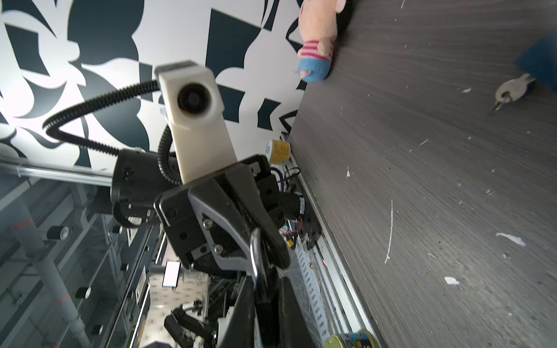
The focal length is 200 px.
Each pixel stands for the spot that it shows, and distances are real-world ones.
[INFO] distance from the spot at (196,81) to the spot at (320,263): 37.3 cm
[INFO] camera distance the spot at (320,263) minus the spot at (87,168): -29.5 cm
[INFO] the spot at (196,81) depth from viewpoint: 12.7 cm
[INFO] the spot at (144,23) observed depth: 49.2 cm
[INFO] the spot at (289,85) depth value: 63.1 cm
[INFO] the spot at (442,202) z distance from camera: 20.3 cm
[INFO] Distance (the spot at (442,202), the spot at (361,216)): 11.3 cm
